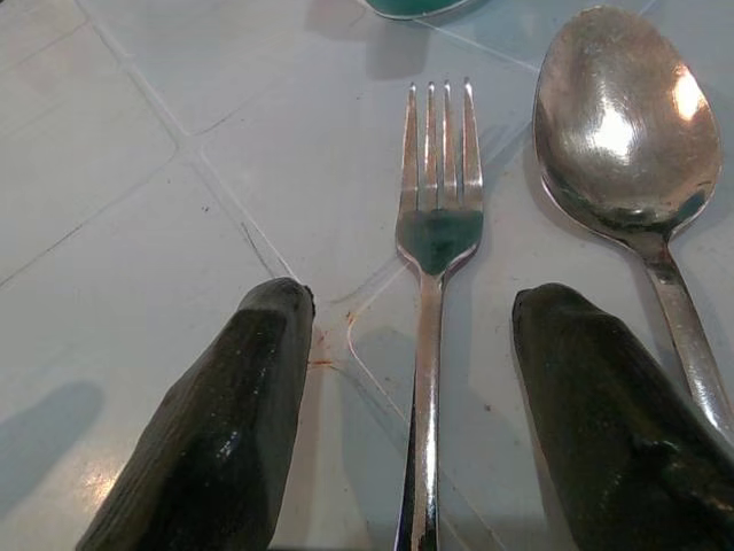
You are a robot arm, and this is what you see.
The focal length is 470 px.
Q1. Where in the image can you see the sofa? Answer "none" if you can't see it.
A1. none

Q2. Where in the image do you see a spoon, and how far from the camera (in centimetres)? Answer "none" if you can't see it.
A2. (626, 126), 11 centimetres

Q3. What distance separates the fork from the camera (centimetres)? Reply in plain English. Answer "none" if you can't see it.
A3. From the viewpoint of this photo, the fork is 11 centimetres away.

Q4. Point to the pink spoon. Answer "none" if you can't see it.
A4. none

